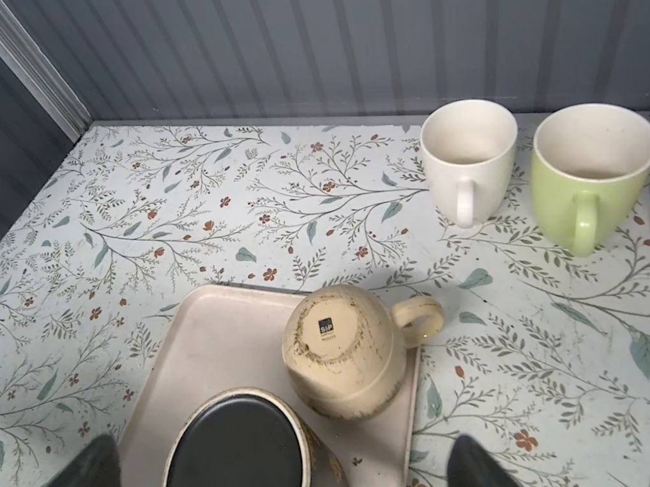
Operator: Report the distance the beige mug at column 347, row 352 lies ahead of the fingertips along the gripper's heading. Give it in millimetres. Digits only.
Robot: 176
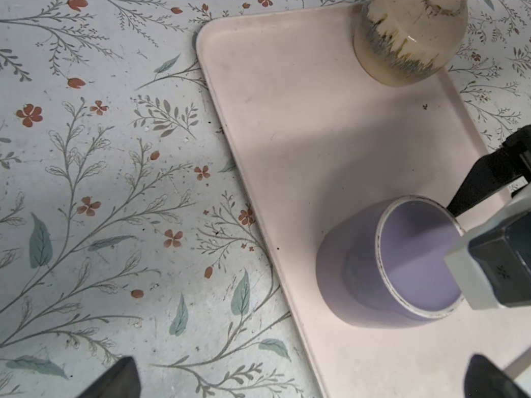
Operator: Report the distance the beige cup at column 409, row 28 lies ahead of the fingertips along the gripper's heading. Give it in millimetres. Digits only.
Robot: 269
